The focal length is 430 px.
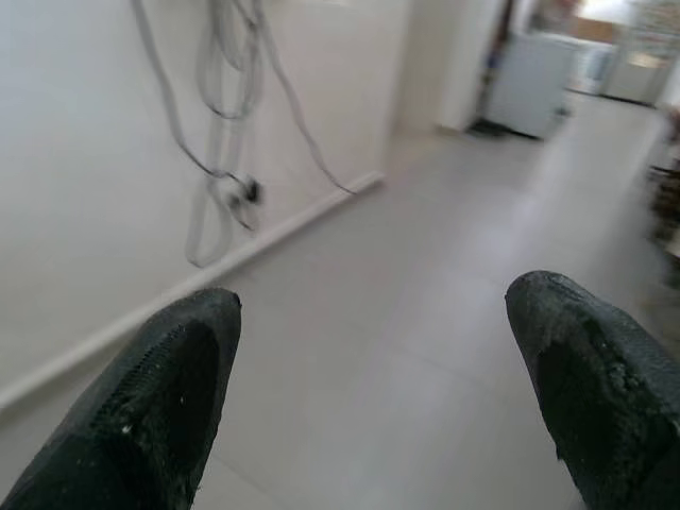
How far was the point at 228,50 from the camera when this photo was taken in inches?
37.49

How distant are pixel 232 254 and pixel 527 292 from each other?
1.226m

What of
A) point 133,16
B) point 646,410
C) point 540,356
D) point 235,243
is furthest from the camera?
point 235,243

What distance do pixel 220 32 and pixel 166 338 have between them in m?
0.990

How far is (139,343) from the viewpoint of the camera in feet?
0.243

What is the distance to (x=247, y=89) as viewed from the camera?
3.437 ft

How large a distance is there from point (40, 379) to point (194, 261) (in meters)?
0.418

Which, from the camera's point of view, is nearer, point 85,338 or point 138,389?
point 138,389

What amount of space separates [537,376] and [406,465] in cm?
90.9

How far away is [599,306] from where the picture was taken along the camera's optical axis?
0.080 m

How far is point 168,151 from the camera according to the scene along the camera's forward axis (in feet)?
3.031

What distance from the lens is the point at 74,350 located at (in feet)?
3.044

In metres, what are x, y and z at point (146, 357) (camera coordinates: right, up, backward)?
(-0.031, -0.017, -0.069)

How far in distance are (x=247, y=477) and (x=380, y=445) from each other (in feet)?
0.917

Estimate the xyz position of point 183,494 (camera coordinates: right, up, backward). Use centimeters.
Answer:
(-2.7, -4.3, -7.5)

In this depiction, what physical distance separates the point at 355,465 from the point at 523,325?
89.1 cm

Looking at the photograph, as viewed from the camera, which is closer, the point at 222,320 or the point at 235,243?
the point at 222,320

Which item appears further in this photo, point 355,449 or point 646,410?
point 355,449

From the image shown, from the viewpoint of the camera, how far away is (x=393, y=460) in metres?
0.893

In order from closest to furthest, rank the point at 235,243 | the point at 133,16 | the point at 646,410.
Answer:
the point at 646,410 → the point at 133,16 → the point at 235,243

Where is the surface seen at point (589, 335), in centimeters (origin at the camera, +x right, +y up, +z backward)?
(4.3, -1.4, -7.3)

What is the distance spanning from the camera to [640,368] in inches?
2.51

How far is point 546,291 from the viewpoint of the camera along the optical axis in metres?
0.090
